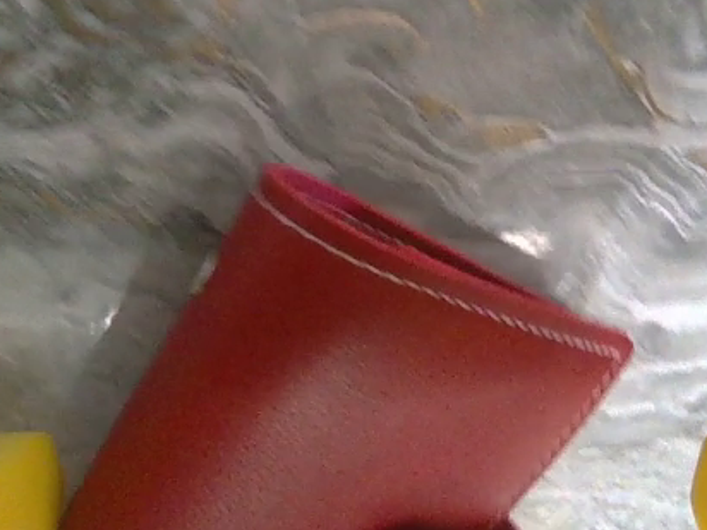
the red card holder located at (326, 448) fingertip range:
0.8 centimetres
